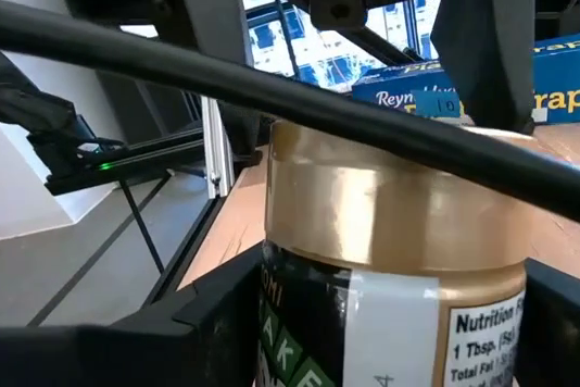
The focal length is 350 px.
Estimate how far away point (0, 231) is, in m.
2.37
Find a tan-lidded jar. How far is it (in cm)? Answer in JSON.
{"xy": [396, 246], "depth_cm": 6.2}
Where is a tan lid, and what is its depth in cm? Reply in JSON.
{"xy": [370, 212], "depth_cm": 6.2}
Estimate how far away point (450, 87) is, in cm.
30.4
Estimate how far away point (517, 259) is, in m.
0.07
